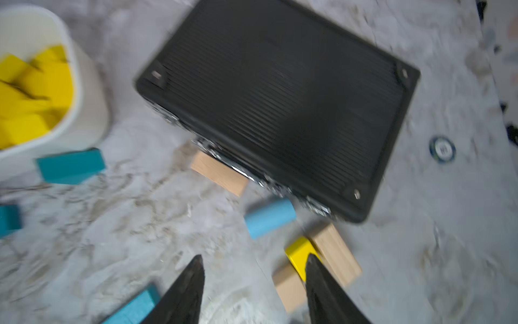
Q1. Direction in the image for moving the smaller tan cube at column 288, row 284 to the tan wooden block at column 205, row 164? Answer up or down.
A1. up

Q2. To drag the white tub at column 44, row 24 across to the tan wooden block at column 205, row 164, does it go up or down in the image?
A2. down

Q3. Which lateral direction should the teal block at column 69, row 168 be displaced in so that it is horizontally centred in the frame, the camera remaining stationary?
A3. right

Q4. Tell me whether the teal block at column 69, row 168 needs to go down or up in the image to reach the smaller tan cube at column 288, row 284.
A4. down

